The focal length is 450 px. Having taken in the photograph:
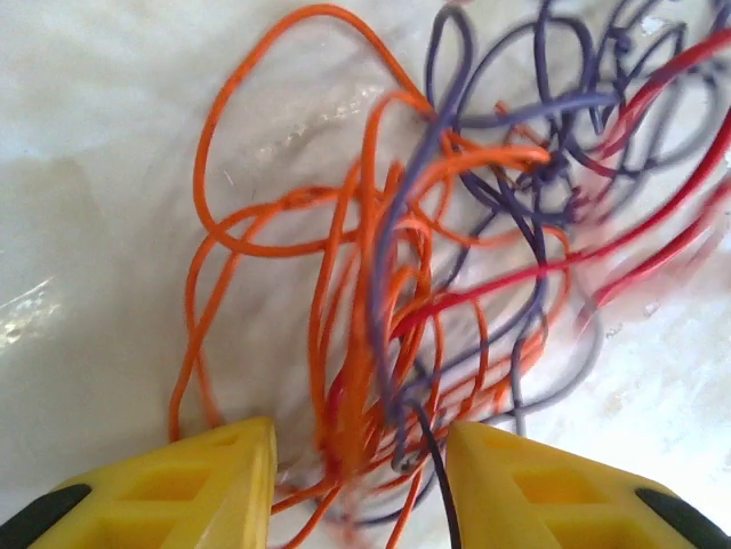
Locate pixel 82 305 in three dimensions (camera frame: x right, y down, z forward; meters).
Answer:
(-0.049, 0.005, 0.079)

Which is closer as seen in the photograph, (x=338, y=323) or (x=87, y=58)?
(x=87, y=58)

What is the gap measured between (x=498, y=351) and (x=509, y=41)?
0.248 feet

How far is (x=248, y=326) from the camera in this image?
3.59 inches

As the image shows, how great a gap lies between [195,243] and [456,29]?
72 millimetres

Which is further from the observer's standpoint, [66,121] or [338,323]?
[338,323]

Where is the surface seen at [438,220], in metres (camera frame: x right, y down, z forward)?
(0.018, -0.013, 0.103)

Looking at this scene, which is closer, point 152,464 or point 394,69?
point 152,464

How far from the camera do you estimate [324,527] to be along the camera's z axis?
0.346 ft

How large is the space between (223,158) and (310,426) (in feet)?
0.195

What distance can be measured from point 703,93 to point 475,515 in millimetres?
138

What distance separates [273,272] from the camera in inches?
3.60

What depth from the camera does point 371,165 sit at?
0.092m

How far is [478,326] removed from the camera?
0.372 feet

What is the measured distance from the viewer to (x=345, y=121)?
92mm

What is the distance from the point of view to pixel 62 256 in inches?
3.03

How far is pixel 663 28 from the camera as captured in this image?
0.122 meters
